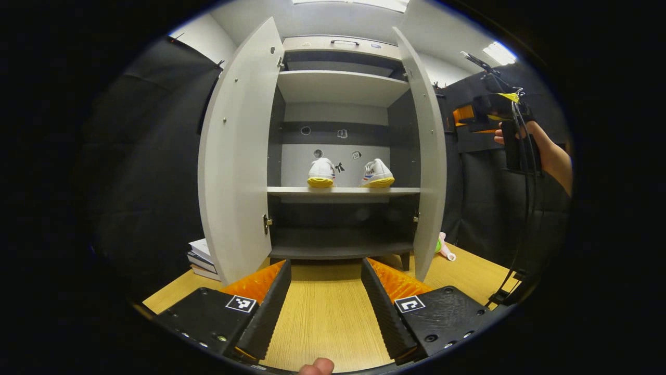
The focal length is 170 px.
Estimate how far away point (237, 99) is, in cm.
23.1
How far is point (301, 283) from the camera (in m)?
0.442
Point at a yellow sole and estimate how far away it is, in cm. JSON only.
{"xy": [315, 181], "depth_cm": 40.5}
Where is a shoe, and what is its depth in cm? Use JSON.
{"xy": [378, 177], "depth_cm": 41.3}
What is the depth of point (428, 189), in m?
0.413
